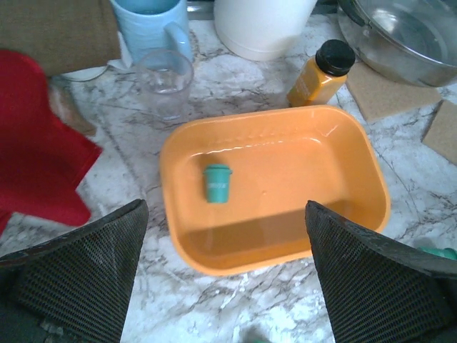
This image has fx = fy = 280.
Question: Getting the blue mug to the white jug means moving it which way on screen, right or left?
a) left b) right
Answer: b) right

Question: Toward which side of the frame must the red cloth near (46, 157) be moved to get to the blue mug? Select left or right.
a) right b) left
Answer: a) right

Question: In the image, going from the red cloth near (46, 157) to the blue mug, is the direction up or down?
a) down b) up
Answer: b) up

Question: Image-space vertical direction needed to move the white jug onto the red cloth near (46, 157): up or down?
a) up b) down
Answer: b) down

